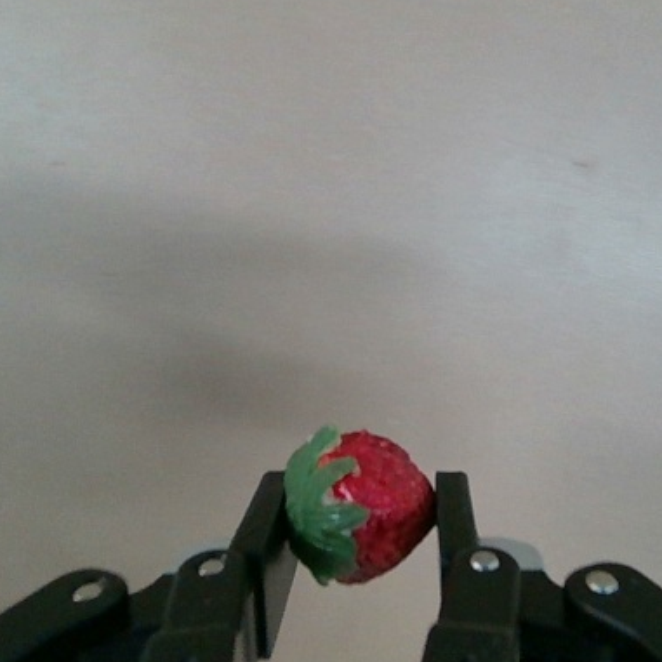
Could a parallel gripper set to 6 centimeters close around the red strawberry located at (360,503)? yes
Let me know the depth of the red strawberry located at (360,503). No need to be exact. around 0.14 meters
